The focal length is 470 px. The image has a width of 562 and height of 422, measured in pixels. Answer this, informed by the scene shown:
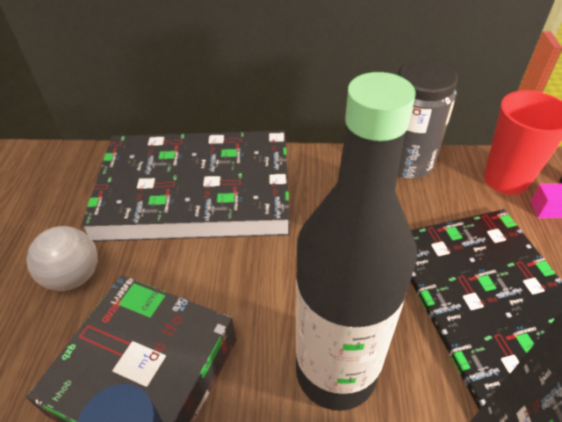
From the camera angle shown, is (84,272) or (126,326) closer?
(126,326)

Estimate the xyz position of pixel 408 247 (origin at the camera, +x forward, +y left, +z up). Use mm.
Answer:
(277, -76, -22)

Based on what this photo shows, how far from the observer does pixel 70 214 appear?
57.4 cm

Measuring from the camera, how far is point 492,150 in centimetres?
56.5

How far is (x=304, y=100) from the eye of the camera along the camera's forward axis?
0.95m

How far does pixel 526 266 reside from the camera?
1.628 feet

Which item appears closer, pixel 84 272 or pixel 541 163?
pixel 84 272

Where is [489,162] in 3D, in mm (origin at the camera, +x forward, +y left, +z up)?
(577, -258, 60)

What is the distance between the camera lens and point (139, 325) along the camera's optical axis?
419mm

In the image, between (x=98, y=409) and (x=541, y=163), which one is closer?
(x=98, y=409)

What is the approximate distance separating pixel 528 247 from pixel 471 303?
0.351 ft

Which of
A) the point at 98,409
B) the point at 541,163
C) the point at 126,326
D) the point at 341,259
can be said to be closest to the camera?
the point at 98,409

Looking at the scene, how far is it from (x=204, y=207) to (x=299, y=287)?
252 millimetres

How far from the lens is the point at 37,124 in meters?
1.75

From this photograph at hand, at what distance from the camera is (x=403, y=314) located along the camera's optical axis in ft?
1.55

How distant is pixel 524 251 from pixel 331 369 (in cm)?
28.8

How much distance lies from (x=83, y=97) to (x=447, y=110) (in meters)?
0.75

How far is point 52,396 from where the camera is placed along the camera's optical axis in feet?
1.24

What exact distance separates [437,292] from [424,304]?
19 millimetres

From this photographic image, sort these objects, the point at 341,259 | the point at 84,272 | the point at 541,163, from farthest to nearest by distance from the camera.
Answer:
the point at 541,163, the point at 84,272, the point at 341,259

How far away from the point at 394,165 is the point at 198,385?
0.26 meters

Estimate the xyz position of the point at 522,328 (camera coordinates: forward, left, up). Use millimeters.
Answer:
(449, -232, -113)

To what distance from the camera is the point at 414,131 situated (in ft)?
1.78
